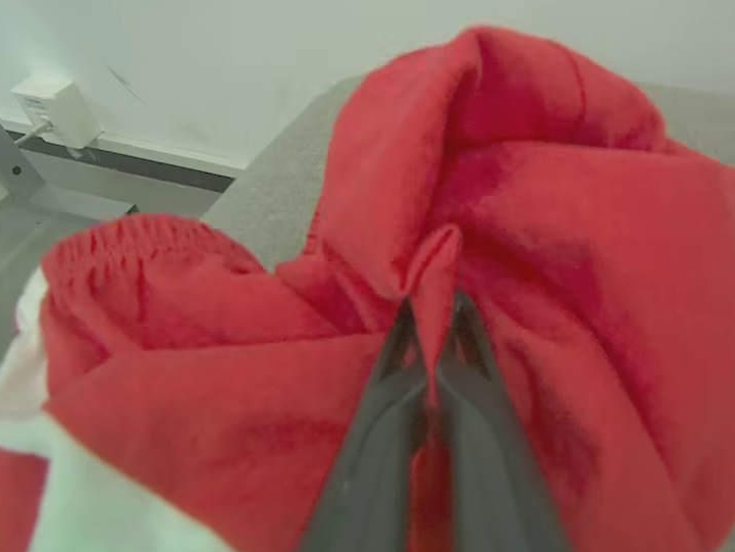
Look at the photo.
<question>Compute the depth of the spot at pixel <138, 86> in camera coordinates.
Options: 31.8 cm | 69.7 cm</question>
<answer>69.7 cm</answer>
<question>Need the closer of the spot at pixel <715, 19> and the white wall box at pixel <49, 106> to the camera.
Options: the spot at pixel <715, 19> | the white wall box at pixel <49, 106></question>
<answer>the spot at pixel <715, 19></answer>
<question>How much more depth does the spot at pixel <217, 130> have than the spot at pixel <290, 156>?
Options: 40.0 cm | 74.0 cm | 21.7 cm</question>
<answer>40.0 cm</answer>
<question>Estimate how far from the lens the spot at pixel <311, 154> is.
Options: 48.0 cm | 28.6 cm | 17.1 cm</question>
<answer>28.6 cm</answer>
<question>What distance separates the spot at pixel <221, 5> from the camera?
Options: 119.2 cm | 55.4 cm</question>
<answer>55.4 cm</answer>
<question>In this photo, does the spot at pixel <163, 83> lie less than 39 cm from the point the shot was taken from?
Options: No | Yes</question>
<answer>No</answer>
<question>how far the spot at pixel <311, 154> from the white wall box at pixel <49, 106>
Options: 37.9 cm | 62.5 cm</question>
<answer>62.5 cm</answer>
